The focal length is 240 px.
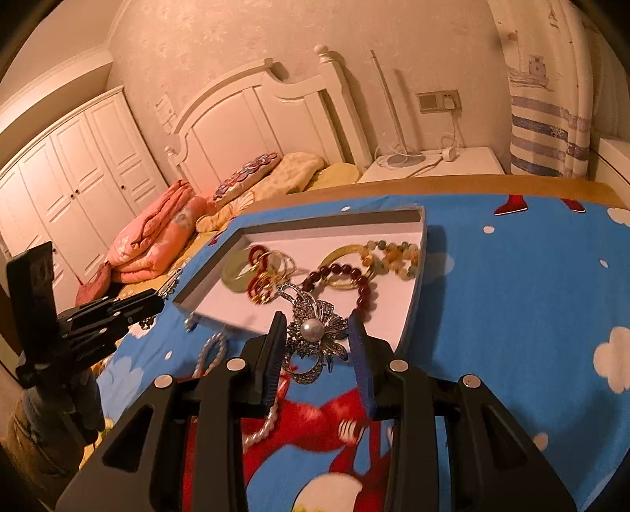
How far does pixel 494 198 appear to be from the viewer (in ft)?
0.804

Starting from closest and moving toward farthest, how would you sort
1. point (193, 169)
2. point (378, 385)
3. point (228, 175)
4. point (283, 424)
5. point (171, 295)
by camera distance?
point (378, 385) < point (283, 424) < point (171, 295) < point (228, 175) < point (193, 169)

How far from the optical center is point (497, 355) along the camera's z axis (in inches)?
4.94

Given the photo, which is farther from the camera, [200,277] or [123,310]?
[200,277]

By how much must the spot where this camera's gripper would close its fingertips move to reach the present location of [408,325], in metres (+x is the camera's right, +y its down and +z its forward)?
(0.060, 0.006, 0.020)

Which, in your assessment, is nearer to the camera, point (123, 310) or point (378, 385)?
point (378, 385)

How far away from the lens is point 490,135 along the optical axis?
678mm

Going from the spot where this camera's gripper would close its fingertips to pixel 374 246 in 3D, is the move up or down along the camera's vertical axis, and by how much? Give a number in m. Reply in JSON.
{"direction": "up", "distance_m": 0.050}

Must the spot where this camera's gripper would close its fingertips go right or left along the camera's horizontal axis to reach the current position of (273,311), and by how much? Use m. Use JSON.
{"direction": "left", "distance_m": 0.047}

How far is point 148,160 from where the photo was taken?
1.767 metres

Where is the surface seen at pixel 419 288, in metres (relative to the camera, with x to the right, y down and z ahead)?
(0.079, 0.022, 0.175)

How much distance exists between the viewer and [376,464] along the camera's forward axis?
0.350ft

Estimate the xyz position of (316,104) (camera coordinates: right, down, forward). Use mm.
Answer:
(-1, -681, 903)

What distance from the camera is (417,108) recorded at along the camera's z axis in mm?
770

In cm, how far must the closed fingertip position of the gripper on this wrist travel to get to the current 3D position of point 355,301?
9.5

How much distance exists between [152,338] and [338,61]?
1.113m

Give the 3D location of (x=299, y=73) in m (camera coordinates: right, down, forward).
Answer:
(-0.080, -0.856, 0.863)

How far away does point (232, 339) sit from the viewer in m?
0.237

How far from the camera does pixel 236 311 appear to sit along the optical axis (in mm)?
271

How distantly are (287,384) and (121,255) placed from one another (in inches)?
49.61

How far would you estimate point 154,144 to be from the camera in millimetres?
1668

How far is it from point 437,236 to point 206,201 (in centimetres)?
131.2

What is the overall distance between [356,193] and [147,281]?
109.8 centimetres

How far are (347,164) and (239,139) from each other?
67.9 centimetres

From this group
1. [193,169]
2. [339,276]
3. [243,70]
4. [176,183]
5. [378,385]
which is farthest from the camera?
[193,169]

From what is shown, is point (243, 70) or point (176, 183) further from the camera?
point (176, 183)

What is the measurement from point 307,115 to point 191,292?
3.194 ft
